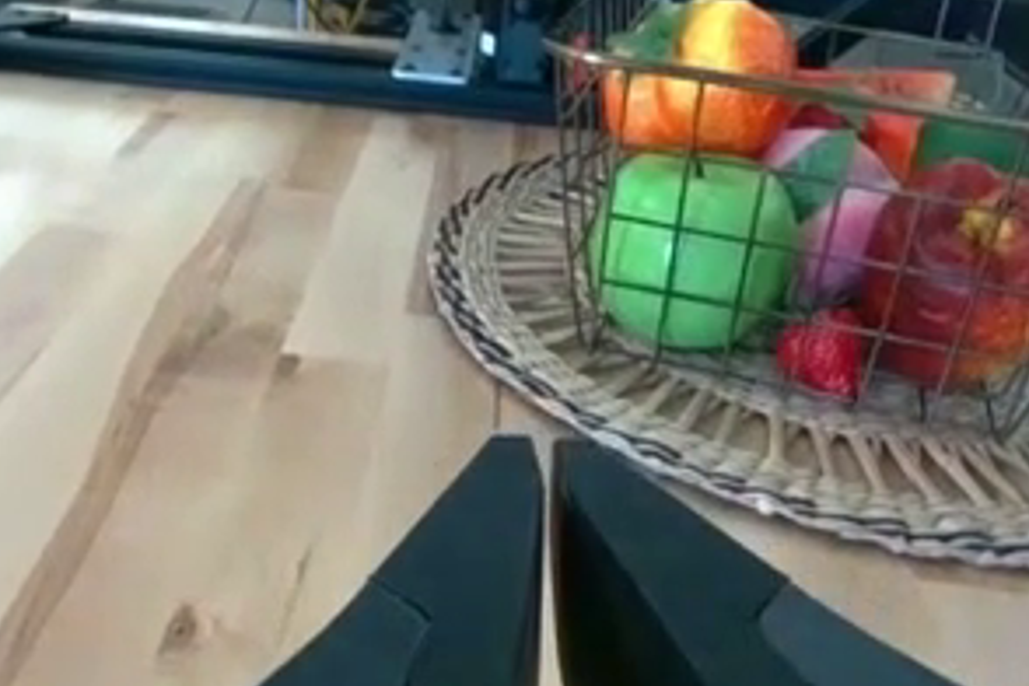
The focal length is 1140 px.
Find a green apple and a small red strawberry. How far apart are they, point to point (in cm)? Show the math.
Green apple: pixel (694, 236), depth ≈ 35.7 cm
Small red strawberry: pixel (820, 348), depth ≈ 36.1 cm
Gap in the image plane ≈ 5.4 cm
Depth gap = 36.1 - 35.7 = 0.4 cm
Total distance = √(gap in the image plane² + depth gap²) = √(5.4² + 0.4²) = 5.4 cm
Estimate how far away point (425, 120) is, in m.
0.507
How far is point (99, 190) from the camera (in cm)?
42.8
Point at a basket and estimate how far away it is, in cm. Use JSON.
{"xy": [771, 274], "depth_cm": 36.5}
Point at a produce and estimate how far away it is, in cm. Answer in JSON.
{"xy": [974, 243], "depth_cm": 34.6}
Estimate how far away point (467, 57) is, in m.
0.575
